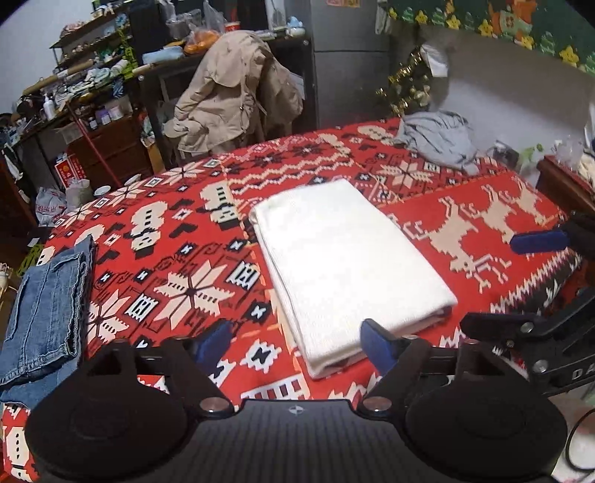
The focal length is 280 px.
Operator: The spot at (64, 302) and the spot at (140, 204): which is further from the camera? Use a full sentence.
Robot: Between the spot at (64, 302) and the spot at (140, 204), the greater distance from the camera belongs to the spot at (140, 204).
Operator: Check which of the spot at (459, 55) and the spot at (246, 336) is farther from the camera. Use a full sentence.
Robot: As for the spot at (459, 55) and the spot at (246, 336), the farther away is the spot at (459, 55).
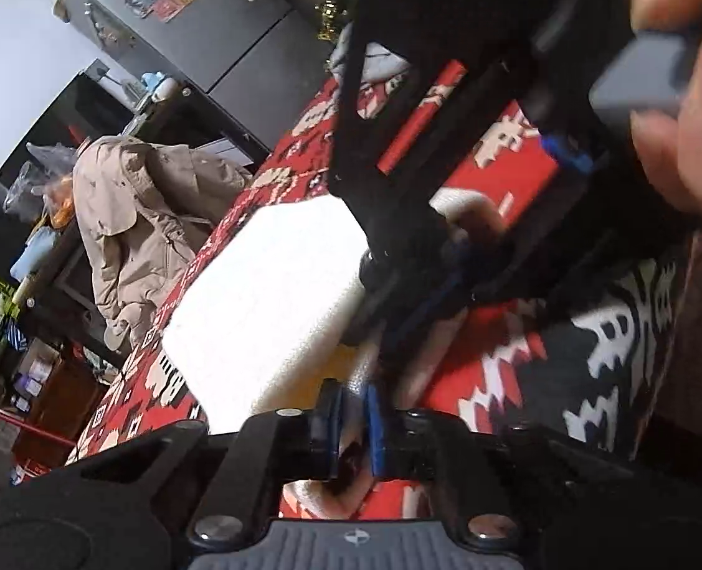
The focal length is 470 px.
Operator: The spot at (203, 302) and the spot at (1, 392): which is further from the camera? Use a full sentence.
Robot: Between the spot at (203, 302) and the spot at (1, 392), the greater distance from the camera belongs to the spot at (1, 392).
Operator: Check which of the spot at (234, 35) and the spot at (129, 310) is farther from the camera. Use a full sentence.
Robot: As for the spot at (234, 35) and the spot at (129, 310), the farther away is the spot at (234, 35).
